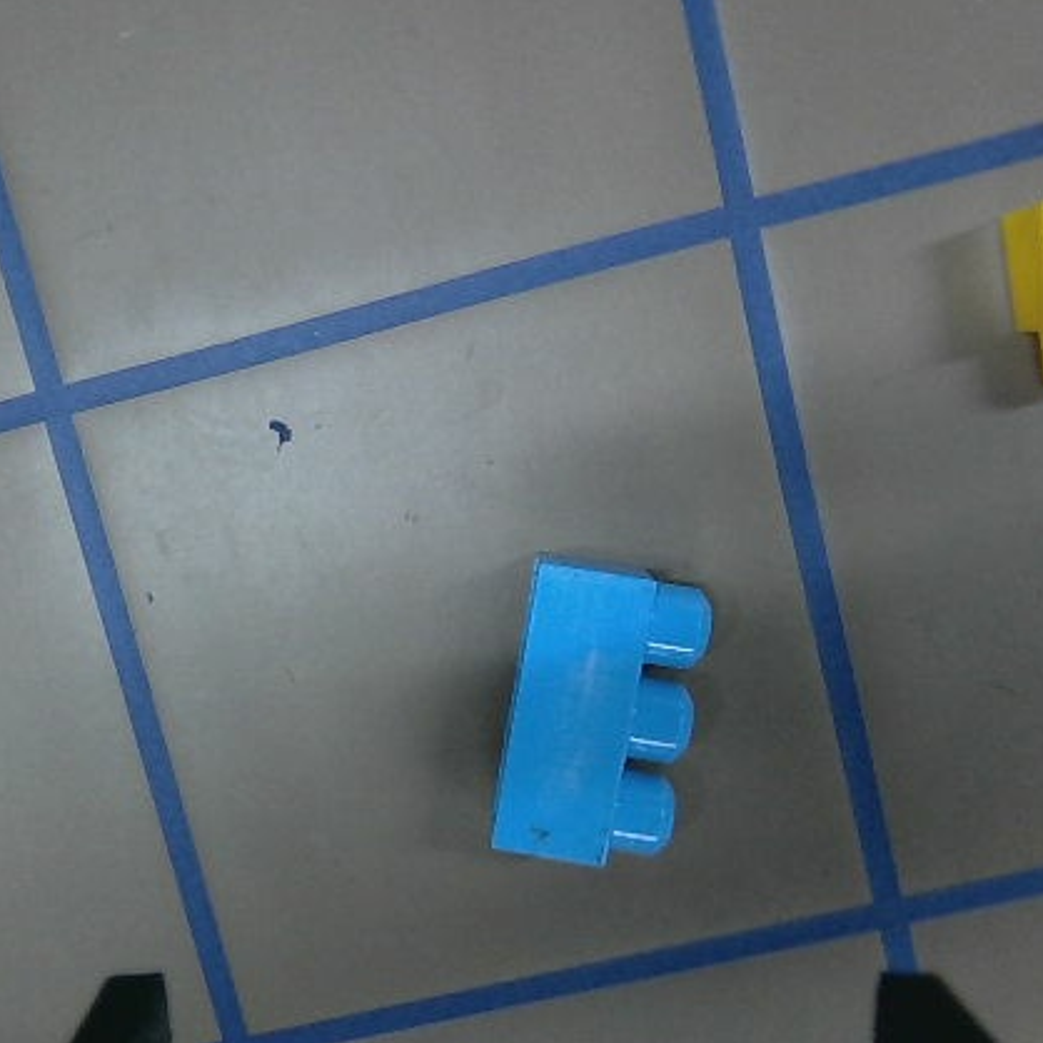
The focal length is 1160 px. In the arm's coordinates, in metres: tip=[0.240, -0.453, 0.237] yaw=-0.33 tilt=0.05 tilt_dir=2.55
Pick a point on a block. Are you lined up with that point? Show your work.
Block: pixel (592, 712)
Going straight down, the gripper lands at: (513, 686)
Offset right in the picture ≈ 0.025 m
Offset up in the picture ≈ -0.008 m
Picture right, in the arm's axes = (cos(yaw), sin(yaw)) = (cos(-0.33), sin(-0.33)) = (0.946, -0.324)
Picture up, in the arm's axes = (-sin(yaw), cos(yaw)) = (0.324, 0.946)
Move = offset right · picture right + offset up · picture up = 0.025 · (0.946, -0.324) + (-0.008) · (0.324, 0.946) = (0.021, -0.016) m
Target = tip + move = (0.240, -0.453) + (0.021, -0.016) = (0.261, -0.469) m
Distance to move = √(0.021² + (-0.016)²) = 0.026 m
Lined up (within 0.02 m)? 0.026 ≥ 0.02, so no
